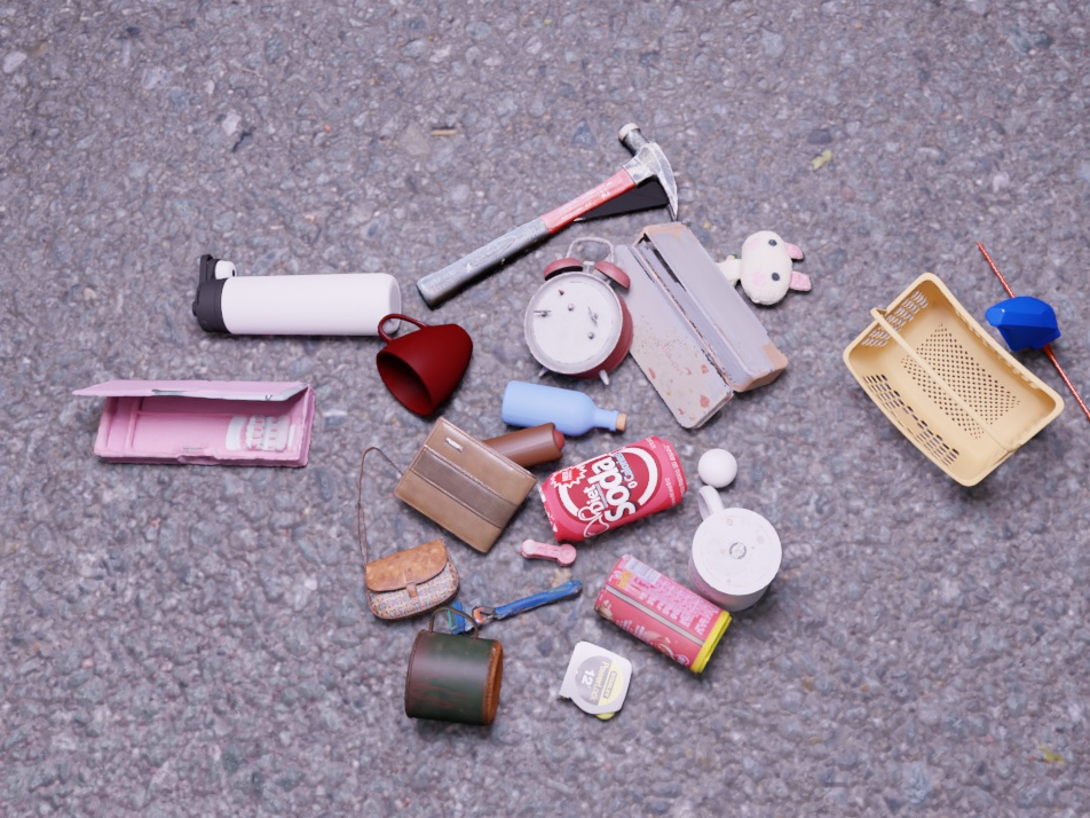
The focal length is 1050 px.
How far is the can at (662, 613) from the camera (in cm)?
103.4
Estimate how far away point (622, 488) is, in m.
1.039
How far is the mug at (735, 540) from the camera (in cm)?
103.8
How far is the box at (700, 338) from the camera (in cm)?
115.5
